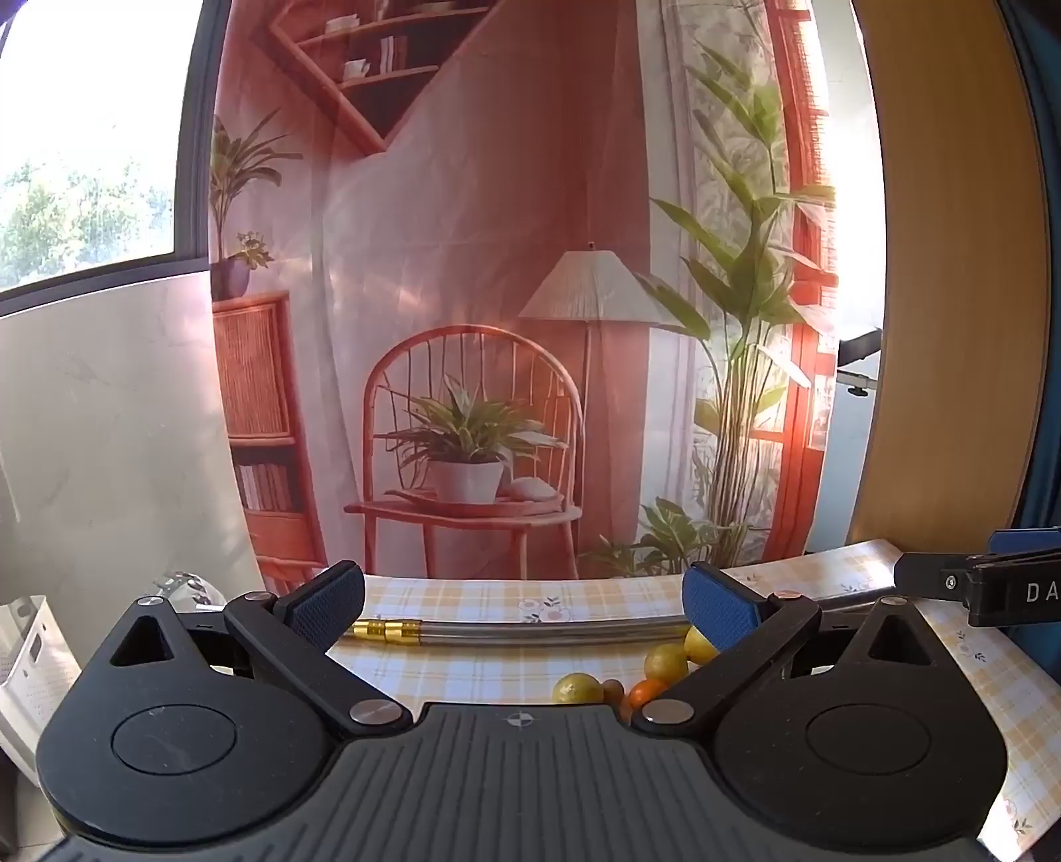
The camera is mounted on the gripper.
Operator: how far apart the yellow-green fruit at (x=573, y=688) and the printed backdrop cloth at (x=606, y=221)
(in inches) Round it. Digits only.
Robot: 28
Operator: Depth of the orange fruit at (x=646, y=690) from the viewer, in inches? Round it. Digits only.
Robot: 16
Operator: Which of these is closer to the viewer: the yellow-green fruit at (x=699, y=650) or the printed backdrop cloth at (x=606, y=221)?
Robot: yellow-green fruit
